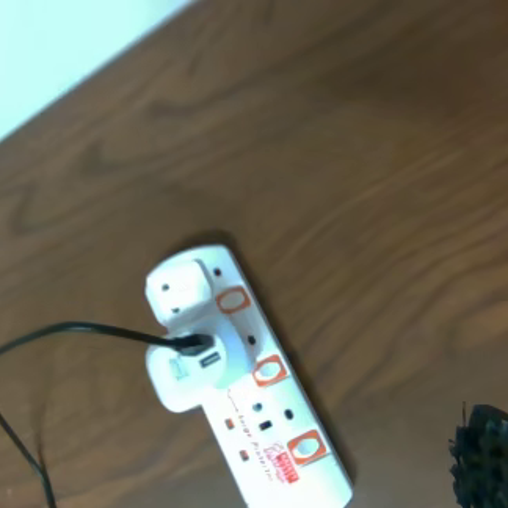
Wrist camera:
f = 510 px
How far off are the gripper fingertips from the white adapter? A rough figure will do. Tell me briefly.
Estimated at 262 millimetres.

